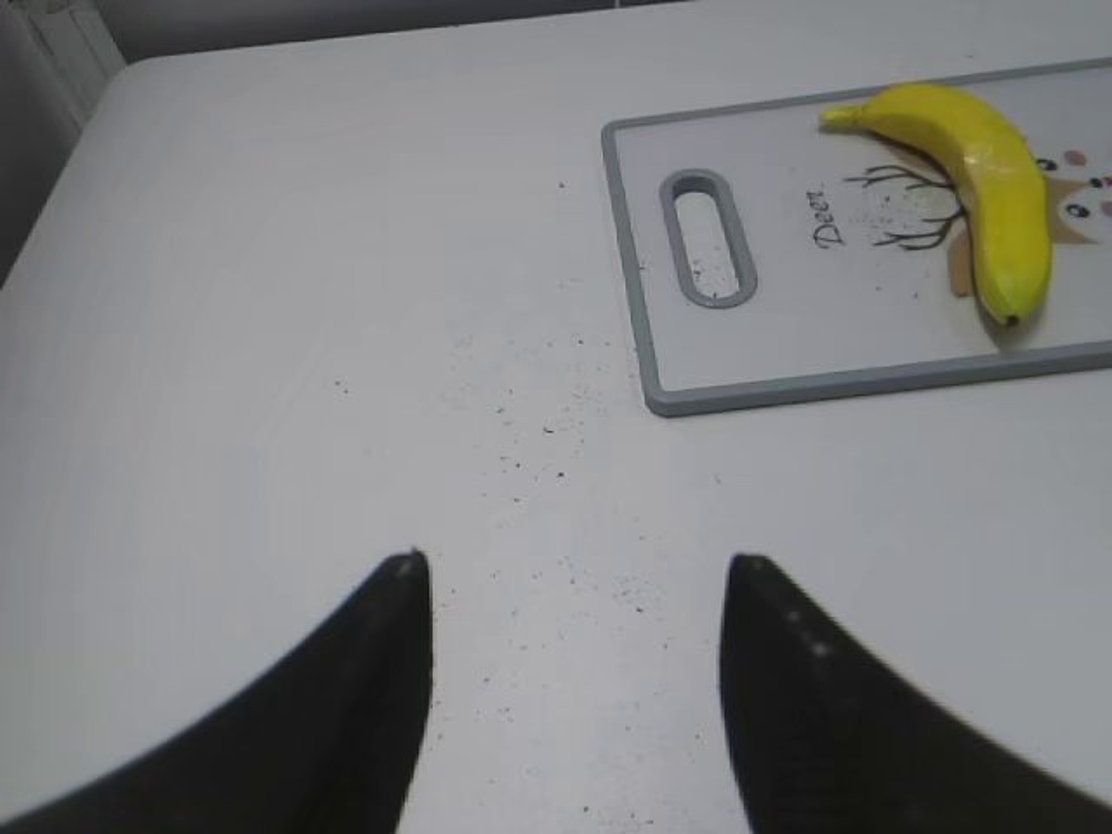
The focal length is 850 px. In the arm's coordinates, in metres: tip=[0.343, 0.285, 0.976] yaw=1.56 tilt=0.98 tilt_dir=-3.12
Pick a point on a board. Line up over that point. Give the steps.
Board: at (834, 372)
Where the gripper would land: below the picture
Offset right in the picture: about 0.117 m
Offset up in the picture: about 0.198 m
Picture right, in the arm's axes = (cos(yaw), sin(yaw)) = (cos(1.56), sin(1.56)) = (0.011, 1.000)
Picture up, in the arm's axes = (-sin(yaw), cos(yaw)) = (-1.000, 0.011)
Move = offset right * picture right + offset up * picture up = 0.117 * (0.011, 1.000) + 0.198 * (-1.000, 0.011) = (-0.197, 0.119) m
Goal = tip + move = (0.343, 0.285) + (-0.197, 0.119) = (0.146, 0.404) m
Distance to move = sqrt((-0.197)^2 + 0.119^2) = 0.230 m
Lined up to begin with (within 0.02 m)? 0.230 >= 0.02, so no
